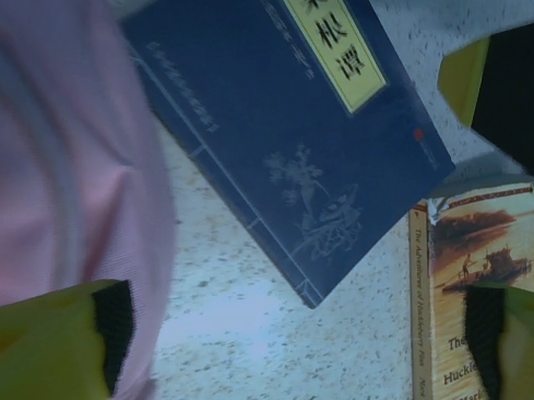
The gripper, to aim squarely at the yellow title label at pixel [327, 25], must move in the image up.
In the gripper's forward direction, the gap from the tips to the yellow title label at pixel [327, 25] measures 167 millimeters.
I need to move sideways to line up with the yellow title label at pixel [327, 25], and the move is 16 millimeters right.
